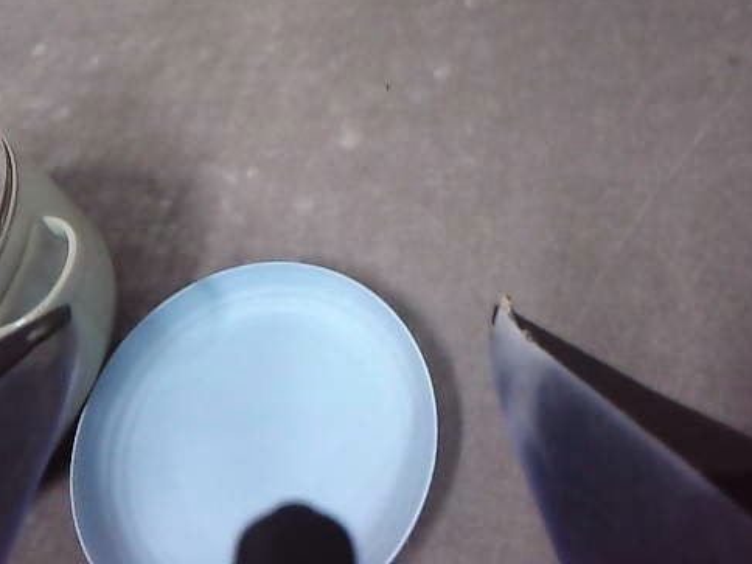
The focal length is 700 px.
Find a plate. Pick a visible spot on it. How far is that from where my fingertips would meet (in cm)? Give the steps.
Where the fingertips would meet: at (283, 324), depth ≈ 13.4 cm
Plate: at (269, 389), depth ≈ 40.4 cm
Forward = object depth − fingertip depth = 40.4 − 13.4 = 27.0 cm
Right of the fingertips ≈ -0.8 cm
Down from the fingertips ≈ 9.0 cm
Straight-line distance = √(forward² + right² + down²) = √(27.0² + (-0.8)² + 9.0²) = 28.5 cm
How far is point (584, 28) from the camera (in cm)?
50.7
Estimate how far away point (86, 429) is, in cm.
39.9
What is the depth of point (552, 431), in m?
0.11
